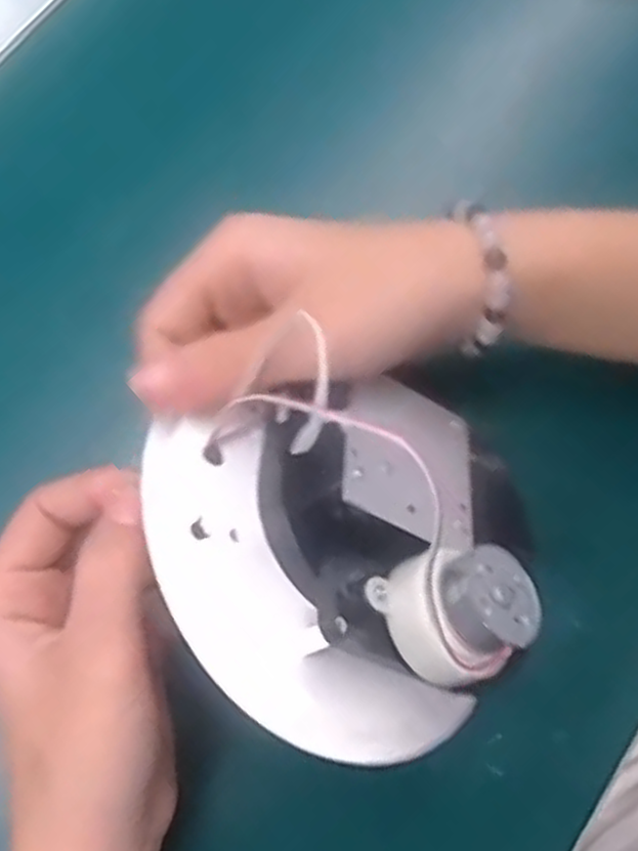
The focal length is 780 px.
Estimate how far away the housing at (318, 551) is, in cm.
20.8
